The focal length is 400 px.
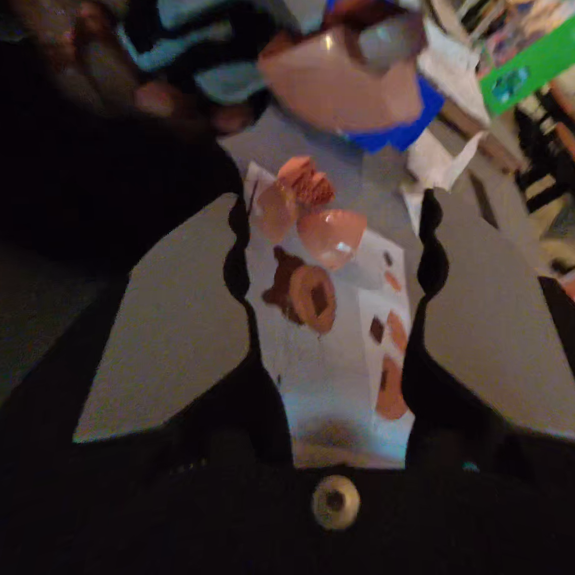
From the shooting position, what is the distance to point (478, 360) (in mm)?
70

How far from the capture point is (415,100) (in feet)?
0.35

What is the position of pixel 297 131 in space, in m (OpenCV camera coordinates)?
(0.012, -0.156, 0.380)

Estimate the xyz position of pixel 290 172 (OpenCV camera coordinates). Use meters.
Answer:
(0.005, -0.095, 0.319)

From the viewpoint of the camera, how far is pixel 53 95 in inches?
9.46

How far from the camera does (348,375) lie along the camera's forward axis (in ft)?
0.92

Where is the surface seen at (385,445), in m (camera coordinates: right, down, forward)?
(0.067, 0.100, 0.276)

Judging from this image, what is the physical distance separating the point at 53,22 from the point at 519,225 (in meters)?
0.69

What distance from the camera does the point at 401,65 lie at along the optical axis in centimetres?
9.9

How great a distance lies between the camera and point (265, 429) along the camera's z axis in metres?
0.23

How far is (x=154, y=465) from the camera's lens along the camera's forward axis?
0.07 meters

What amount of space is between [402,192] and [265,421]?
1.012 ft

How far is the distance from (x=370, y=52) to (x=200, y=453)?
0.324 ft

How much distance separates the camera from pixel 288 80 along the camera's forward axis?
11.0 centimetres

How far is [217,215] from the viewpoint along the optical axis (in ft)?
0.37
